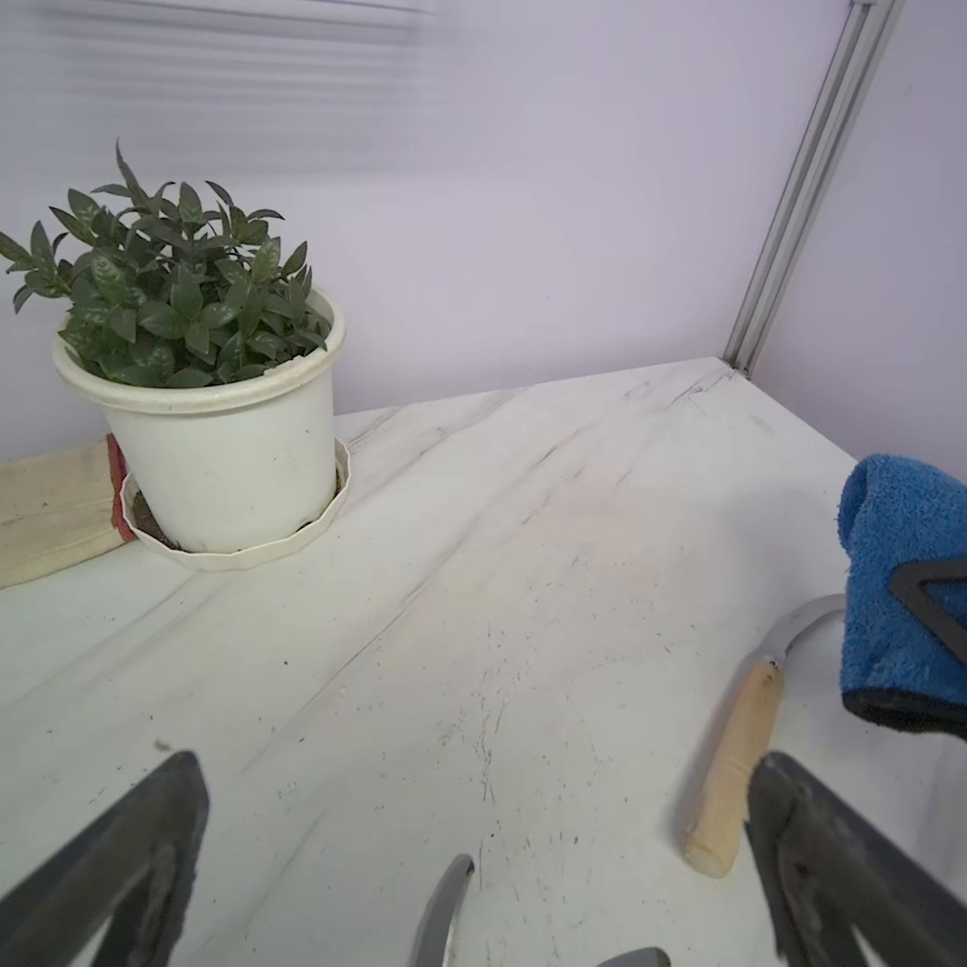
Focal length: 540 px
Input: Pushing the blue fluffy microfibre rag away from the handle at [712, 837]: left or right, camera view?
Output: right
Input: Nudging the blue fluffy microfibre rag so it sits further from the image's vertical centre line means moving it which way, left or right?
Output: right
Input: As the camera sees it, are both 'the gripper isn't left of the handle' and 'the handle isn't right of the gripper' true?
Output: no
